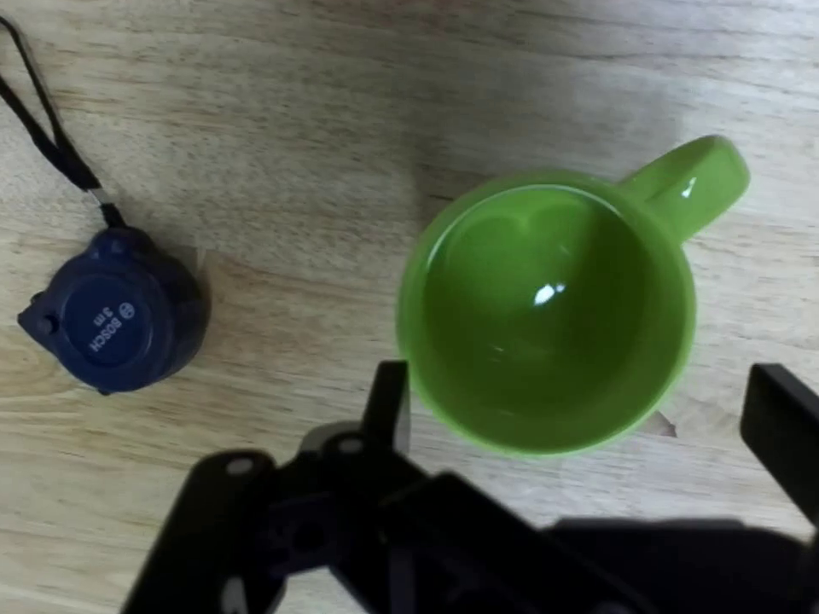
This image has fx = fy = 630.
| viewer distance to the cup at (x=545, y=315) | 25.1 cm. |
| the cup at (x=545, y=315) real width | 8.5 cm. |
